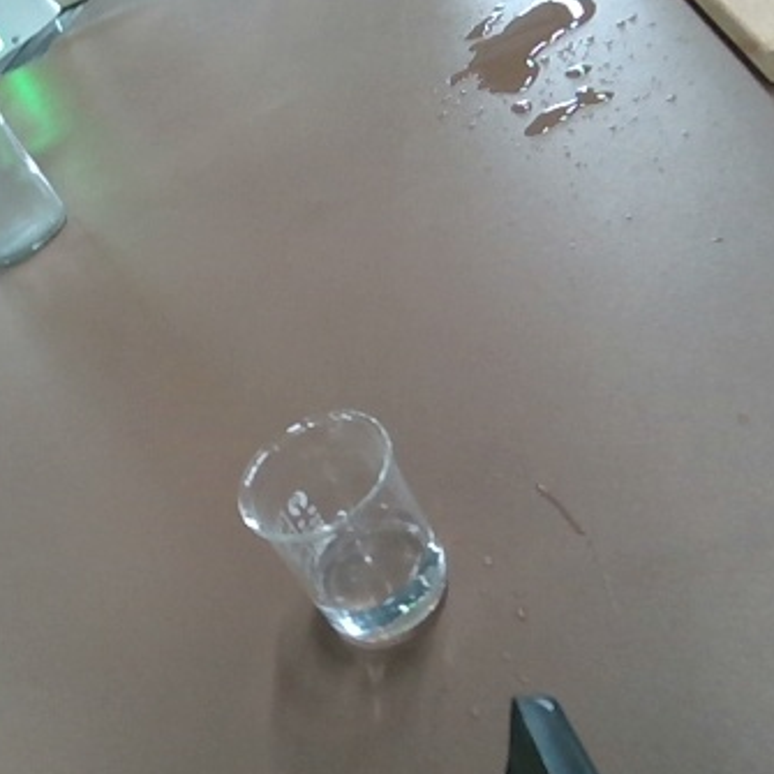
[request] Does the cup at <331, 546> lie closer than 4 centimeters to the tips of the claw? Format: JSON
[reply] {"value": false}
